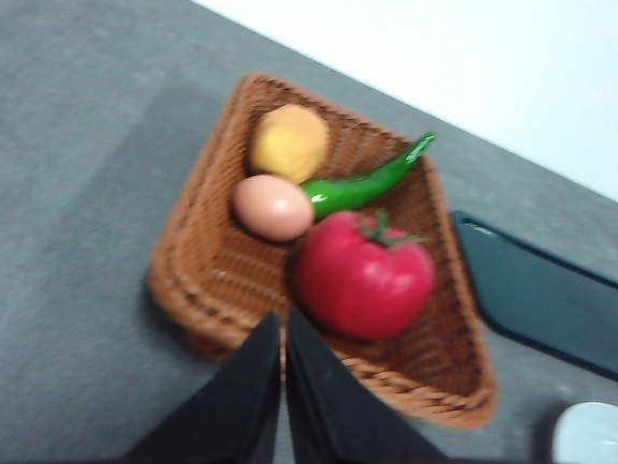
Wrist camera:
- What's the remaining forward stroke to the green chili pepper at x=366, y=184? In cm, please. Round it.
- Still 29 cm.
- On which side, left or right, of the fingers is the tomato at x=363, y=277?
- The answer is right.
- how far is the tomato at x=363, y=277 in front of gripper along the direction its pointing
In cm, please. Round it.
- Still 14 cm.
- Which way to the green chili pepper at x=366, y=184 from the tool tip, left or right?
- Right, as far as I can tell.
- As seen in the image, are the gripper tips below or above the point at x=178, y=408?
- In the image, the gripper tips are above the point at x=178, y=408.
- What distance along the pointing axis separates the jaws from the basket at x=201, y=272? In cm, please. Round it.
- I'd say 16 cm.
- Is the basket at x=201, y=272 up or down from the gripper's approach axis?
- In the gripper's frame, pointing straight at the basket at x=201, y=272 requires the gripper to move down.
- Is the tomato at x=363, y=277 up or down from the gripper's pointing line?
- To aim directly at the tomato at x=363, y=277, the end effector must shift, in its own frame, down.
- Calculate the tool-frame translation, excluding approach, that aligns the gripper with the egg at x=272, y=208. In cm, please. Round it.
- The sideways and vertical offset from the gripper's axis to the egg at x=272, y=208 is 1 cm to the left and 5 cm down.
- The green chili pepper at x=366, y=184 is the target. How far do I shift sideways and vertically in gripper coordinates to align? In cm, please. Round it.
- Move the gripper 7 cm to the right and 6 cm down.
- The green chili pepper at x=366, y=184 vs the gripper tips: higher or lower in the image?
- In the image, the green chili pepper at x=366, y=184 appears higher than the gripper tips.
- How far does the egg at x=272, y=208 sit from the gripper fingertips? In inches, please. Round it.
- About 8 in.
